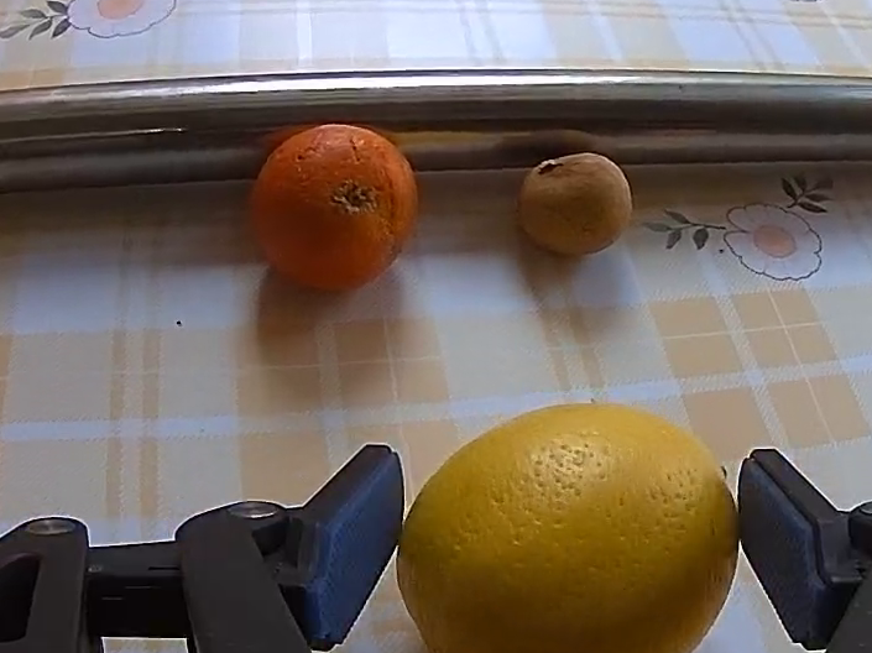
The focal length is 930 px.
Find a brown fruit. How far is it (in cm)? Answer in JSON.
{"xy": [573, 208], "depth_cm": 23.2}
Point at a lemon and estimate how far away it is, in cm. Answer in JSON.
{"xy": [567, 554], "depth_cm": 12.7}
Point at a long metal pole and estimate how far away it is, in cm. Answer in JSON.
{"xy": [85, 135], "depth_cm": 21.2}
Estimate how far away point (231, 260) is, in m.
0.222
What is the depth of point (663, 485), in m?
0.135
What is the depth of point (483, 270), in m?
0.237
